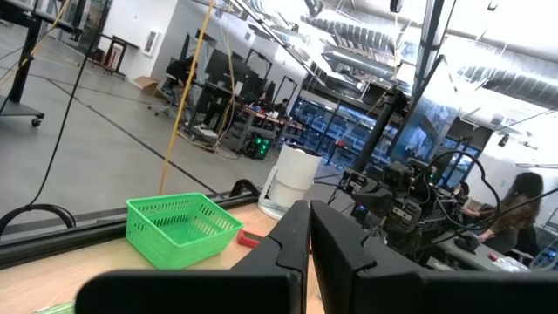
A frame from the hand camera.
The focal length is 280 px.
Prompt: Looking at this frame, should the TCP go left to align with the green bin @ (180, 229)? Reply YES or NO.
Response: YES

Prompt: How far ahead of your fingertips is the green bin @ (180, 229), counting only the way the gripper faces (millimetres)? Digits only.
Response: 304

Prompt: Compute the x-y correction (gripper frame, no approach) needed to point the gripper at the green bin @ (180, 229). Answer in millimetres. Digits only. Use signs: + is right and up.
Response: -178, -215

